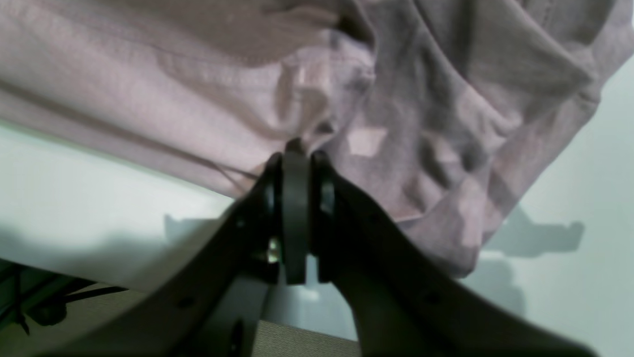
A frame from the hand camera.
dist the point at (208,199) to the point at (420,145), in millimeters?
91 millimeters
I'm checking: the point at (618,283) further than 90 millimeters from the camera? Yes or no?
Yes
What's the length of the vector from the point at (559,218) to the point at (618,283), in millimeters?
51 millimeters
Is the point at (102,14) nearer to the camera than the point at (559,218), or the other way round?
The point at (102,14)
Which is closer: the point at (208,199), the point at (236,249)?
The point at (236,249)
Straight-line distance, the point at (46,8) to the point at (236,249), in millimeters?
112 millimeters
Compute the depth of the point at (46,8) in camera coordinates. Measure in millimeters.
105 millimeters
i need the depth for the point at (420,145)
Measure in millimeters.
124 millimeters
